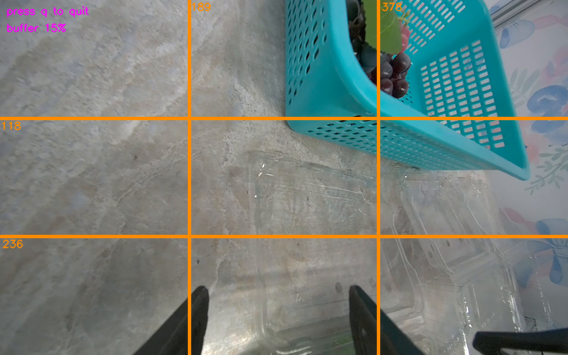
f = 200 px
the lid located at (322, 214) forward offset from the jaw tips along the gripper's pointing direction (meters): 0.11
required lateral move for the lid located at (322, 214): right
